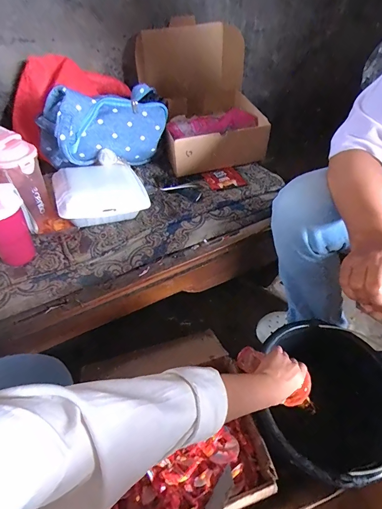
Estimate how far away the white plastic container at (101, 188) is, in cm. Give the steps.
Edge pixels: (57, 212), (137, 176)
Real size ≈ 19.6 cm
Size in the image = √((137 - 57)² + (212 - 176)²) = 88 px
Focal length ≈ 310 px
Distance = focal length · real size / size in the image = 310 · 19.6 / 88 = 69.0 cm
